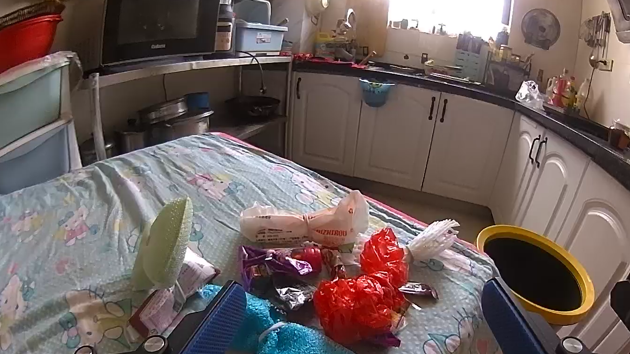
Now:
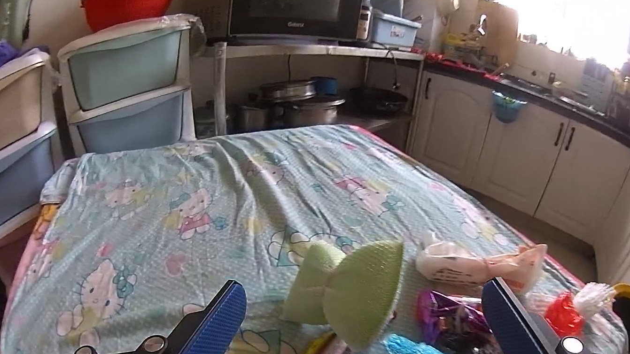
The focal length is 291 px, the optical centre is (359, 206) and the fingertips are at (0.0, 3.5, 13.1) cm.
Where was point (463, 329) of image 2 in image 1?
[268, 271]
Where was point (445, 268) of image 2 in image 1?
[264, 228]
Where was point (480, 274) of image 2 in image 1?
[301, 229]
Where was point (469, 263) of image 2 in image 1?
[286, 220]
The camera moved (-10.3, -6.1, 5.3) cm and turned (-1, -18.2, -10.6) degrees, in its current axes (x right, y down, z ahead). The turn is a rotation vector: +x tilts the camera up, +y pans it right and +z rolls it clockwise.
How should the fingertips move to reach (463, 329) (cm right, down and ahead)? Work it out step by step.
Match in image 1: (268, 271)
Lens distortion: too large to triangulate
Depth ≈ 23.0 cm
Right of the camera ≈ 9.2 cm
Down from the camera ≈ 10.9 cm
Offset = (right, down, depth) − fingertips = (9.2, 10.9, 23.0) − (0.0, 3.5, 13.1) = (9.2, 7.4, 9.9) cm
Between the fingers? no
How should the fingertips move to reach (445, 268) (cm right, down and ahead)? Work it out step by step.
Match in image 1: (264, 228)
Lens distortion: too large to triangulate
Depth ≈ 30.7 cm
Right of the camera ≈ 9.5 cm
Down from the camera ≈ 6.9 cm
Offset = (right, down, depth) − fingertips = (9.5, 6.9, 30.7) − (0.0, 3.5, 13.1) = (9.5, 3.4, 17.6) cm
Between the fingers? no
